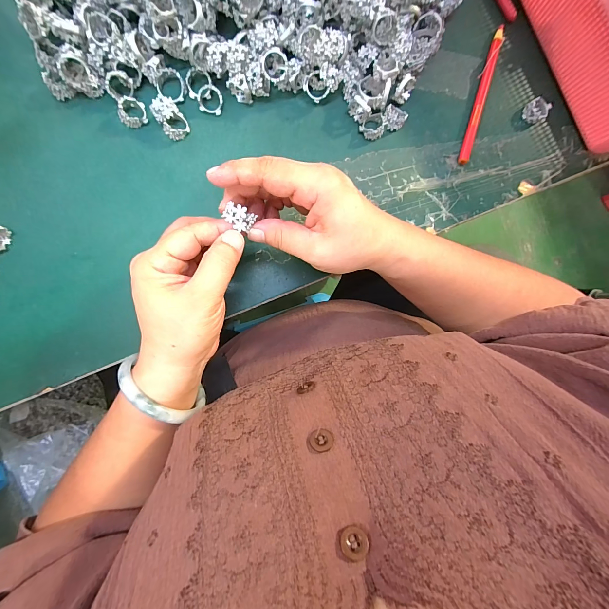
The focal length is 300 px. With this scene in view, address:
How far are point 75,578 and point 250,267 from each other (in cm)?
24.0

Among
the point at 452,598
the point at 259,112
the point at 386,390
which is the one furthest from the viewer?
the point at 259,112

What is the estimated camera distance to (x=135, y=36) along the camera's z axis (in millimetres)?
238

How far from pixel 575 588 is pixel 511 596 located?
0.073 feet

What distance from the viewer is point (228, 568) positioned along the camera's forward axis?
5.15 inches

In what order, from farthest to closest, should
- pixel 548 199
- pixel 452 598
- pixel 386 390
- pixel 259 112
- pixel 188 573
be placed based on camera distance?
pixel 548 199, pixel 259 112, pixel 386 390, pixel 188 573, pixel 452 598

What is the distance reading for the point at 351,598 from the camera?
0.410ft

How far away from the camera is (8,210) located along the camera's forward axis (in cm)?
25.8

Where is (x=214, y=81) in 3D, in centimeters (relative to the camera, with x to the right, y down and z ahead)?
(-8.1, -20.0, 26.7)

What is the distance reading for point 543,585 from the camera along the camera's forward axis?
11.4 cm

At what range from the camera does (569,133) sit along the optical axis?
310 millimetres

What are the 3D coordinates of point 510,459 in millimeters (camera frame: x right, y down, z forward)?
(95, 72, 142)

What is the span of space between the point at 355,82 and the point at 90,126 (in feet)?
0.797

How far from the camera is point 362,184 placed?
29.1 cm

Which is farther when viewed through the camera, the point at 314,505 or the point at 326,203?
the point at 326,203

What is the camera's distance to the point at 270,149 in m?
0.281

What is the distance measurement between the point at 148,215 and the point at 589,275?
157.2 centimetres

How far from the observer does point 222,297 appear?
198mm

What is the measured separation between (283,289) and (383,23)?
245 mm

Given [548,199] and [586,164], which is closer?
[586,164]

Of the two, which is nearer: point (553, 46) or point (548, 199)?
point (553, 46)

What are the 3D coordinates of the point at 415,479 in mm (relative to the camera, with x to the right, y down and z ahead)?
(54, 85, 149)

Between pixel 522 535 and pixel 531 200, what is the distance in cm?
130.2
